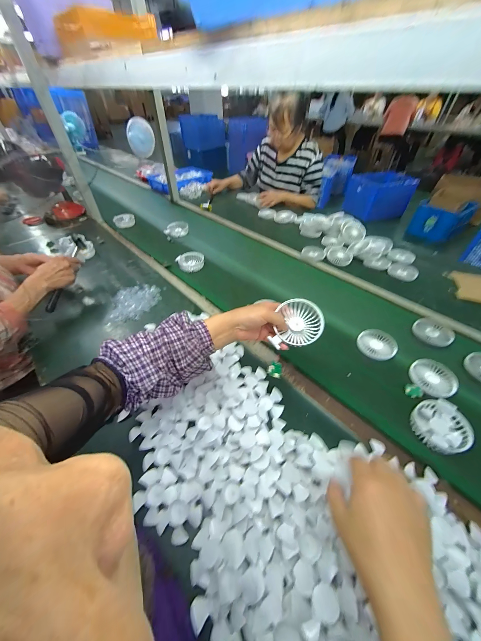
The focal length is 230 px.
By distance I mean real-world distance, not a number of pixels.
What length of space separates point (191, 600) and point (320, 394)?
0.374 m

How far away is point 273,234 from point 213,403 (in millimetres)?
915

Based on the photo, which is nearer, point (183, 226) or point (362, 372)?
point (362, 372)

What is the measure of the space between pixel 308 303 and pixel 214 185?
1.349 meters

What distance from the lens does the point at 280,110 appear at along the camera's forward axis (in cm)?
115.8

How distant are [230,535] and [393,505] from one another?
23.8 centimetres

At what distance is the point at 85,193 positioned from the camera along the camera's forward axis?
1.476m

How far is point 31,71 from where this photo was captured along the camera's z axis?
0.763m

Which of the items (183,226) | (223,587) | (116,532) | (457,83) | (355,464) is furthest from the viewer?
(183,226)

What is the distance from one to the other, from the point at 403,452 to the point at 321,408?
0.496 feet

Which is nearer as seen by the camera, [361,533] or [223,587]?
[361,533]

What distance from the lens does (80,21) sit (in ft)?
1.869

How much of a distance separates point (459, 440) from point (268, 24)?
26.65 inches

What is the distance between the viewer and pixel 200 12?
29.0 cm

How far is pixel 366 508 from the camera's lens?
0.226m

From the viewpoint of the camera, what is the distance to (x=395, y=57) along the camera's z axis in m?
0.196

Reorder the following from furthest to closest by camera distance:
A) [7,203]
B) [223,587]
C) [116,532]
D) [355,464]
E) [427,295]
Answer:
[7,203] → [427,295] → [223,587] → [355,464] → [116,532]

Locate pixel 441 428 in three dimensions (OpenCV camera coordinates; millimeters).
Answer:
(380, 204, 437)

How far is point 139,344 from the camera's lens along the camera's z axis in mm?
365

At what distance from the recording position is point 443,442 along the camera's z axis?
0.420m

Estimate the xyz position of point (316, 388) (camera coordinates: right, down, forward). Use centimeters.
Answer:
(16.9, 15.2, 51.3)

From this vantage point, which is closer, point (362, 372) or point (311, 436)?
point (311, 436)

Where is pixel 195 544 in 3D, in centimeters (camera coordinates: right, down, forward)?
(-6.5, 32.4, 33.4)
